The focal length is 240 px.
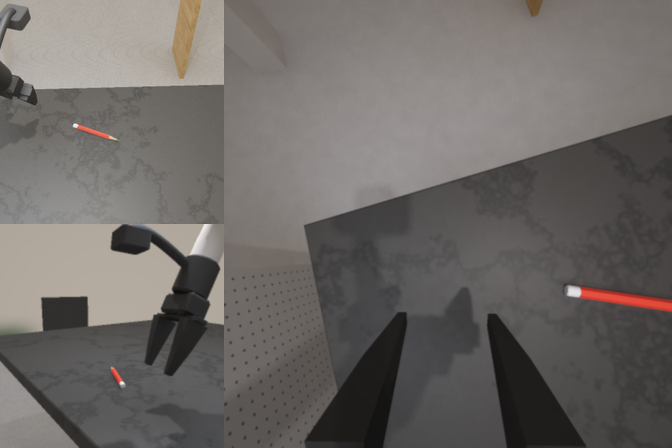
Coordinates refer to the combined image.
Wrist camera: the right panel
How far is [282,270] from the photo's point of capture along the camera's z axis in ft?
1.656

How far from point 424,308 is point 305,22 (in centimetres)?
162.1

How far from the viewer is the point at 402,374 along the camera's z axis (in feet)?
0.705

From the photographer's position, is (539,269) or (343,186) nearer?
(539,269)

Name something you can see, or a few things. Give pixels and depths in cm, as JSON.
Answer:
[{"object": "pencil", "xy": [618, 298], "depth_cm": 20.3}]

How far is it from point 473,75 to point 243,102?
112.8cm

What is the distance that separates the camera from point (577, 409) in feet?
0.665

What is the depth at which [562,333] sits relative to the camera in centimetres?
21.1

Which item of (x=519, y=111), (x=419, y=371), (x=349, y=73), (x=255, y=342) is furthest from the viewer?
(x=349, y=73)

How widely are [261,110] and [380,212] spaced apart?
1.351 m

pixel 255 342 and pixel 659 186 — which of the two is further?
pixel 255 342

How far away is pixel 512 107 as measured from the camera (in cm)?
107.1

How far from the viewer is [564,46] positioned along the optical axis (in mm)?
1092

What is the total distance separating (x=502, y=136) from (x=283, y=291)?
38.31 inches

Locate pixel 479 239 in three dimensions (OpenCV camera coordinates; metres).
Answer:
(0.030, 0.015, 0.225)

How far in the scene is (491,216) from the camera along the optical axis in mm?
227

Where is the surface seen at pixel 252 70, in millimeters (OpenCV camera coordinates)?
(-974, -767, 1178)

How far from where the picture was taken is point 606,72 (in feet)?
3.490
